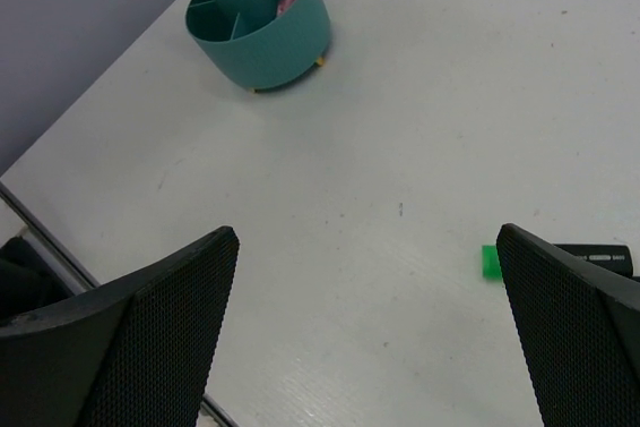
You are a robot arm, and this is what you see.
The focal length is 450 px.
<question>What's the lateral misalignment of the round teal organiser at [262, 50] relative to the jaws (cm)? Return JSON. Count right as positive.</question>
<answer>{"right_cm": -11.0}</answer>
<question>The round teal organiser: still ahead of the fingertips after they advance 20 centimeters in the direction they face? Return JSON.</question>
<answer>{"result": true}</answer>
